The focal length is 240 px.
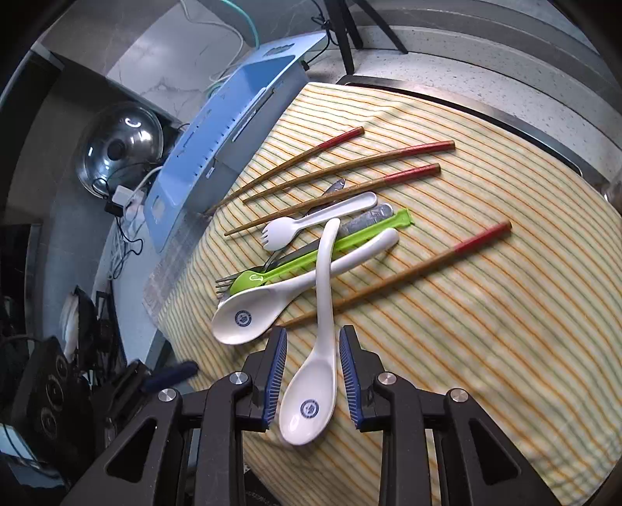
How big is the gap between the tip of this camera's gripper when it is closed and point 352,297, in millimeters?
53

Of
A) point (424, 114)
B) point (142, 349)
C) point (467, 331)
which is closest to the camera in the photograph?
point (467, 331)

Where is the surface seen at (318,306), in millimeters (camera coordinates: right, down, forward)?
(4, 26, 168)

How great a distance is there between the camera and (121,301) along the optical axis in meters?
0.520

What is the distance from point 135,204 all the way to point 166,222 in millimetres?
392

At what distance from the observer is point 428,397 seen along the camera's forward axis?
7.0 cm

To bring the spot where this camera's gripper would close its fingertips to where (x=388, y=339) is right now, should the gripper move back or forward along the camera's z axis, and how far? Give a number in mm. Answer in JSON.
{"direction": "forward", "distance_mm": 24}

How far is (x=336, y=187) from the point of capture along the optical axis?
0.204 metres

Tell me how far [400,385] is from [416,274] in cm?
9.7

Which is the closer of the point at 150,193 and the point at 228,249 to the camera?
the point at 228,249

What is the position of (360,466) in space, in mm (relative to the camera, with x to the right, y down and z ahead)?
(35, 144, 131)

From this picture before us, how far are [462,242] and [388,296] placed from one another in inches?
2.55

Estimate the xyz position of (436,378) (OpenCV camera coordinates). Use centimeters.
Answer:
(8.0, 6.9, 12.9)

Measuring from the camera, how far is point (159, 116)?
50.9cm

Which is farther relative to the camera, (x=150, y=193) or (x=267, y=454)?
(x=150, y=193)

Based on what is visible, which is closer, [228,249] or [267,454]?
[267,454]

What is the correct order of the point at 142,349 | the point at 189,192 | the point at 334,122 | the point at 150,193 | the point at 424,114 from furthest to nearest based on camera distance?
the point at 142,349
the point at 150,193
the point at 189,192
the point at 334,122
the point at 424,114

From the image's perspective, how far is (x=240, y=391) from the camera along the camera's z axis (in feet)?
0.237

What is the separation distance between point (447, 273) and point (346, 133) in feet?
0.520

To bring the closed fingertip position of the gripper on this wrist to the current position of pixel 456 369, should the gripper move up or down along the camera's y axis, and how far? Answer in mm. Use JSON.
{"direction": "down", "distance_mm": 26}

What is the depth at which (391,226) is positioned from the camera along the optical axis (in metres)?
0.170

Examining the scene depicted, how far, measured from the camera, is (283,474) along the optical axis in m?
0.161

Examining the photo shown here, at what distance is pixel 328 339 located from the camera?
164mm

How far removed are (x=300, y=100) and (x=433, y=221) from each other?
235mm

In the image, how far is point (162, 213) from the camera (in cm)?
28.0

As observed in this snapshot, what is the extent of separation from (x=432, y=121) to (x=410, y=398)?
21.7 centimetres

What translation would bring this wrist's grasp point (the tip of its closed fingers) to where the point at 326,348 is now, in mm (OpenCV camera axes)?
(9, 19, 35)
